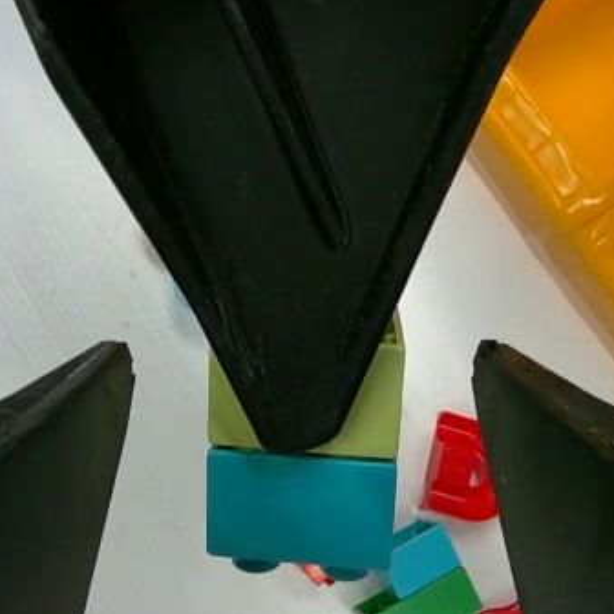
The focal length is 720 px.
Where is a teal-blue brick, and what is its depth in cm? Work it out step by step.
Location: (278, 507)
Edges: (207, 503), (392, 516)
Size in pixels = √((392 − 207)² + (516 − 503)²) = 185 px
Real size ≈ 3.1 cm
Depth = focal length × real size / size in pixels = 720 × 3.1 / 185 = 12.1 cm
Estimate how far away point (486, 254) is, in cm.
38.4
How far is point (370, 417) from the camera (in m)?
0.116
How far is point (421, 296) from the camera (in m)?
0.372
